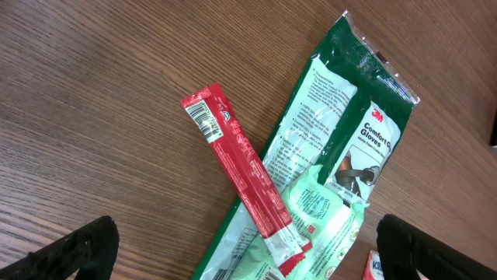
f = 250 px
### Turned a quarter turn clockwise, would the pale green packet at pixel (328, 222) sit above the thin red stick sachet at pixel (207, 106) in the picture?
No

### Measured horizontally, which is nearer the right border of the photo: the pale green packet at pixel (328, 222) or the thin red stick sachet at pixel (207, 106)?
The pale green packet

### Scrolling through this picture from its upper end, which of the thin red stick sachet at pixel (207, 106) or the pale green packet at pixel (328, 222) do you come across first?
The thin red stick sachet

